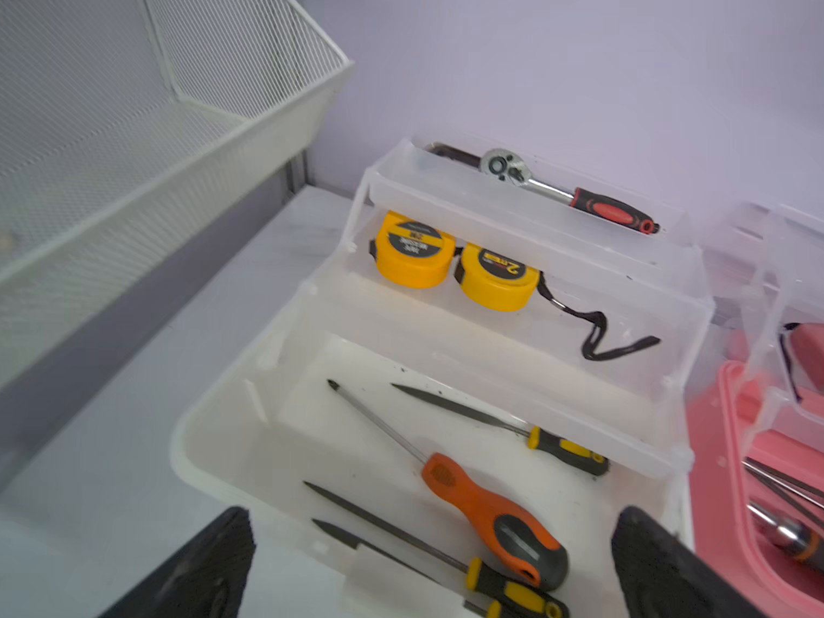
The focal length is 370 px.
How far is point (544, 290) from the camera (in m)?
0.27
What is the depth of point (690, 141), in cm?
34.0
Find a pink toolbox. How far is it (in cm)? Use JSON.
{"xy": [794, 595], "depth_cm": 18.6}
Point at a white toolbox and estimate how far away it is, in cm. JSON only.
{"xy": [270, 432], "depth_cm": 25.6}
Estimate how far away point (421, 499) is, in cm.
24.7
